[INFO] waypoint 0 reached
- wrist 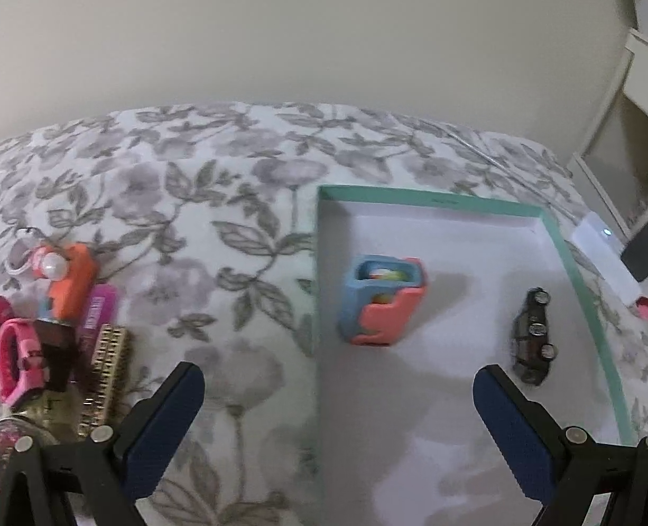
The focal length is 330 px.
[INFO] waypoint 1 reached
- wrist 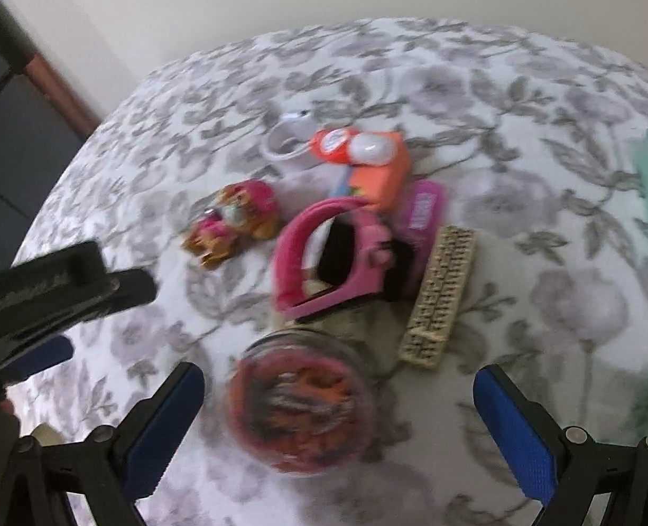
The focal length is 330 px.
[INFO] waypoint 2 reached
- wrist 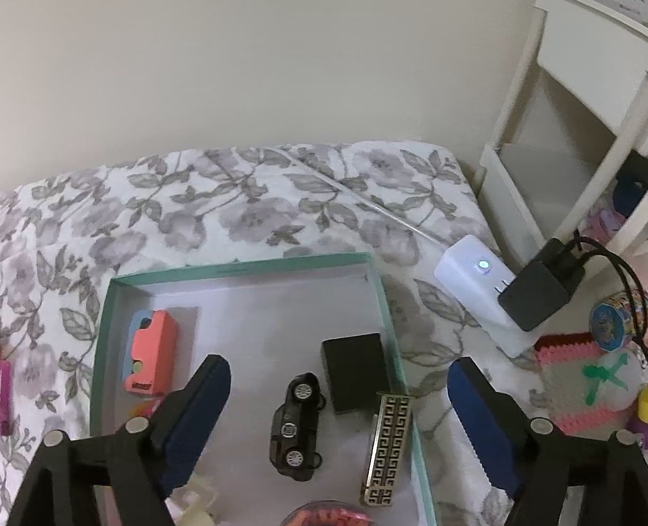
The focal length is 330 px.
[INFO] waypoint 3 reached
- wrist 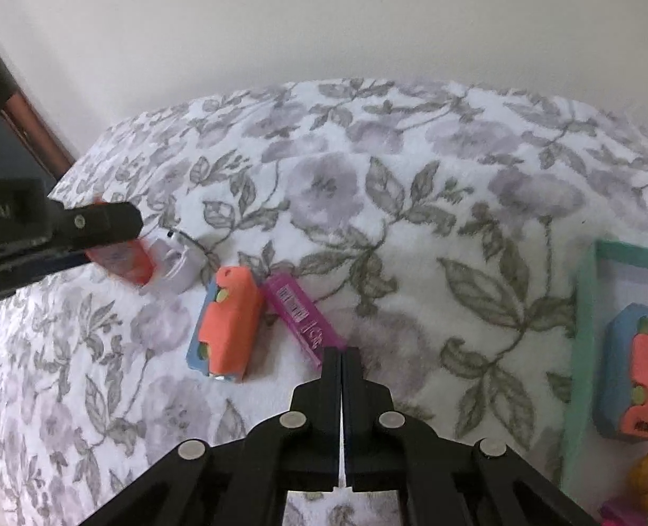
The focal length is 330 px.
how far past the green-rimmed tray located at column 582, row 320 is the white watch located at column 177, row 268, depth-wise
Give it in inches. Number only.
3.8
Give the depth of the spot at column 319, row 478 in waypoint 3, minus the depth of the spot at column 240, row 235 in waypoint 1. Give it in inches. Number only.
-7.0
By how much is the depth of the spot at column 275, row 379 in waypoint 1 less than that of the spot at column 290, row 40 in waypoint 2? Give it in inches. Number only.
7.0
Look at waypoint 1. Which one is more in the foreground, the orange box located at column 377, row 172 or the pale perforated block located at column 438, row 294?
pale perforated block
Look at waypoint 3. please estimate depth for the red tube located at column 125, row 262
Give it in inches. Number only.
5.7
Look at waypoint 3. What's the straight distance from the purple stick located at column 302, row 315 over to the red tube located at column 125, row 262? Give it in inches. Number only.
4.0
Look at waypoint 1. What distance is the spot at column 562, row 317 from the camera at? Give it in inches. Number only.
5.6
